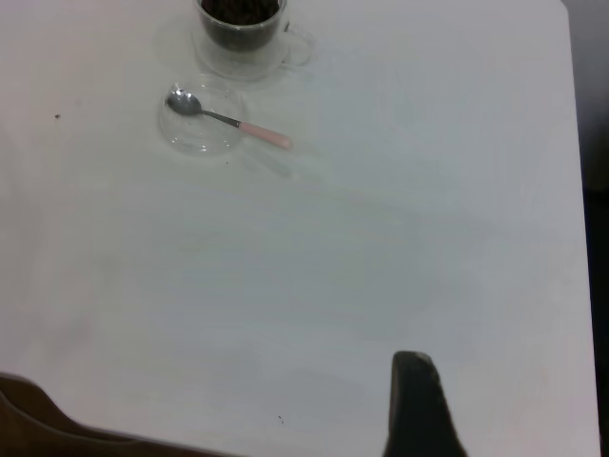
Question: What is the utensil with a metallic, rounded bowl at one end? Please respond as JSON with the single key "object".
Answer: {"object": "spoon"}

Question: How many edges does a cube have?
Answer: Twelve edges.

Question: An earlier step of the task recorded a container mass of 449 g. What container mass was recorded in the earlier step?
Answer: The recorded container mass was 449 g.

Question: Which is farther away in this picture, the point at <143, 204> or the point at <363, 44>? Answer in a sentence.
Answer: Looking at the point at <143, 204> and the point at <363, 44>, the one further back is the point at <363, 44>.

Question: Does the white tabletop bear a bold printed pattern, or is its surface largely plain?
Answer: The surface of the white tabletop is largely plain.

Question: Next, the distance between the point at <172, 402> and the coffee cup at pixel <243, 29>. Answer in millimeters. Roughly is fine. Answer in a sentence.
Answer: From the point at <172, 402> to the coffee cup at pixel <243, 29> it is 331 mm.

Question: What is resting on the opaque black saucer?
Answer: The saucer is clear, not black.

